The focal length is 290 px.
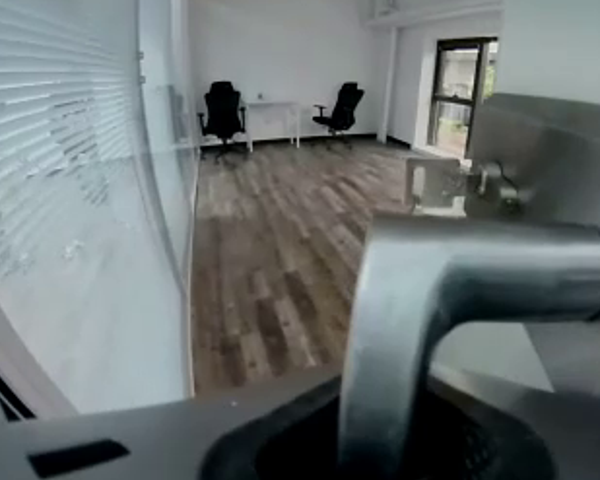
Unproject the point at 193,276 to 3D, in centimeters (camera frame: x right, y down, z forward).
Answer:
(-67.3, 23.2, 188.1)

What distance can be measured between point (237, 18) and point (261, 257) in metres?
4.12

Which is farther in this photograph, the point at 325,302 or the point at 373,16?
the point at 373,16

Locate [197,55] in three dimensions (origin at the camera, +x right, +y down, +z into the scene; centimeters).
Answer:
(-171.6, -275.9, 410.9)

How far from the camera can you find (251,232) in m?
2.36

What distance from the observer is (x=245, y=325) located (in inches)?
58.66

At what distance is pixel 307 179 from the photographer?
11.043ft

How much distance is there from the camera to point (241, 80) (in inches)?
174.47

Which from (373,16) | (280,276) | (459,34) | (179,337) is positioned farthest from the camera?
(373,16)

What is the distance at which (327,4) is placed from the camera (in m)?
4.13

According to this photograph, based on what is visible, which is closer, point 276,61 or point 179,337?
point 179,337

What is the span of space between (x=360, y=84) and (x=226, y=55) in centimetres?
237.3

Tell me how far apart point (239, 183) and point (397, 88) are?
3.36 m

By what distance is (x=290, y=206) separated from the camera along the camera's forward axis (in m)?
2.73

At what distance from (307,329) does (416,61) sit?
178.66 inches

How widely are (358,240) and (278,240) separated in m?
0.59

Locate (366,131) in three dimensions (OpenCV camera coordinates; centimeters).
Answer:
(120.5, -209.6, 528.2)

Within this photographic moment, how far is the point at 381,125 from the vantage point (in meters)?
5.11

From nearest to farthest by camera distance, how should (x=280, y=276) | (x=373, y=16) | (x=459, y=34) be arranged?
(x=280, y=276) < (x=459, y=34) < (x=373, y=16)

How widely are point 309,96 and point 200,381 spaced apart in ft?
15.53

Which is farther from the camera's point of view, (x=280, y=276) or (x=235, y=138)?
(x=235, y=138)

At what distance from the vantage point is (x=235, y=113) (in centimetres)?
433.3

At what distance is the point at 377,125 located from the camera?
5275 mm
